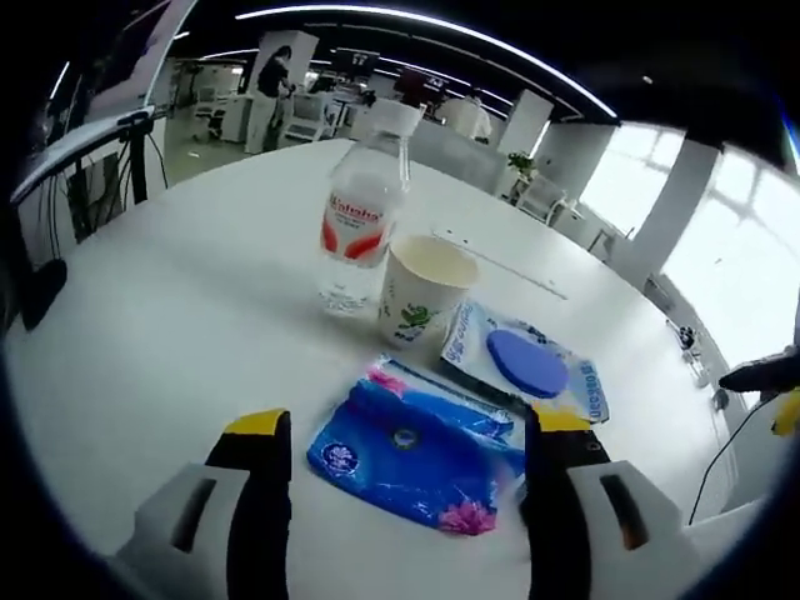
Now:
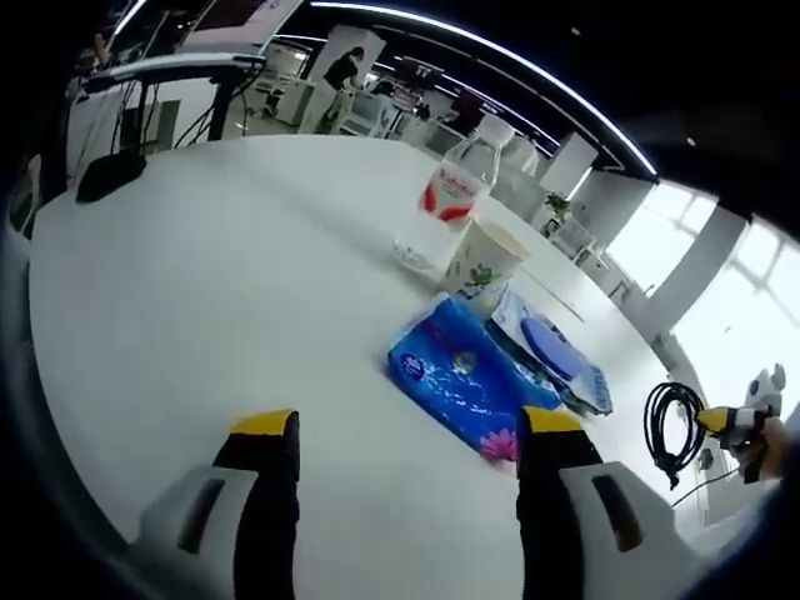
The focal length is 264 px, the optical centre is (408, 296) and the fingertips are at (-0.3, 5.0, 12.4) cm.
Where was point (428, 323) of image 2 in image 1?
[350, 405]
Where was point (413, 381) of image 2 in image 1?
[346, 475]
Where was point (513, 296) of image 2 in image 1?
[473, 310]
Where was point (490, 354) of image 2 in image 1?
[432, 421]
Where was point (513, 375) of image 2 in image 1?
[466, 436]
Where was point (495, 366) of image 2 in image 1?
[442, 433]
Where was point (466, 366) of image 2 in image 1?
[407, 441]
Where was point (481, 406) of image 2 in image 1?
[432, 484]
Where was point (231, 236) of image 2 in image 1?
[147, 339]
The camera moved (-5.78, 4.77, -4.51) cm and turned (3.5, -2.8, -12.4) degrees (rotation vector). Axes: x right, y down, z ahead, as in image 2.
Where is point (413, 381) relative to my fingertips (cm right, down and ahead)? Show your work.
Match in image 1: (346, 475)
Lens distortion: too large to triangulate
Estimated depth ≈ 16.8 cm
Right of the camera ≈ 0.3 cm
Down from the camera ≈ 5.7 cm
Offset = (right, down, depth) - fingertips = (0.3, 5.7, 16.8) - (-0.3, 5.0, 12.4) = (0.6, 0.7, 4.4) cm
Between the fingers? no
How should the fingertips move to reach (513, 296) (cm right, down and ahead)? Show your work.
Match in image 1: (473, 310)
Lens distortion: small
With the camera's turn undone = (473, 310) rotated by (-3.5, 2.8, 12.4) degrees = (481, 342)
Disparity in y = 342 - 296 = 46 px
Pixels from centre = 342 - 296 = 46 px
Depth = (focal length * move down - pixels from centre * move ahead) / disparity = (264 * 4.77 - 46 * (-4.51)) / 46 = (1259.28 - (-207.46)) / 46 = 1466.74 / 46 = 31.9 cm
Right of the camera ≈ 13.4 cm
Down from the camera ≈ 0.1 cm
Offset = (right, down, depth) - fingertips = (13.4, 0.1, 31.9) - (-0.3, 5.0, 12.4) = (13.7, -4.9, 19.5) cm
Between the fingers? no
